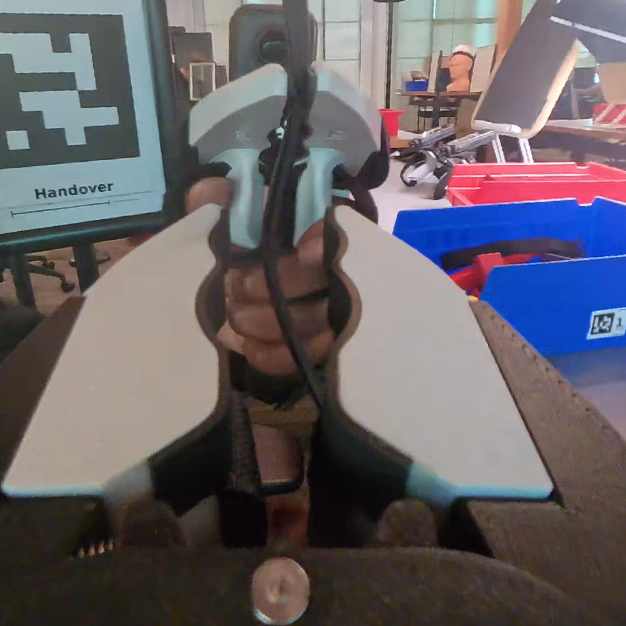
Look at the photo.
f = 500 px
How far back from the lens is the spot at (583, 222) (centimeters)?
approximately 68 cm
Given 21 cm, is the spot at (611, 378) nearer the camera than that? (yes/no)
no
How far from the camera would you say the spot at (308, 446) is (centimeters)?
approximately 50 cm
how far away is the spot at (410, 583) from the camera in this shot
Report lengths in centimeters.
approximately 6 cm
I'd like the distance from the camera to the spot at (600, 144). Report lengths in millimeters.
approximately 2717 mm
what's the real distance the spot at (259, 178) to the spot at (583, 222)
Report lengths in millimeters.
approximately 638 mm
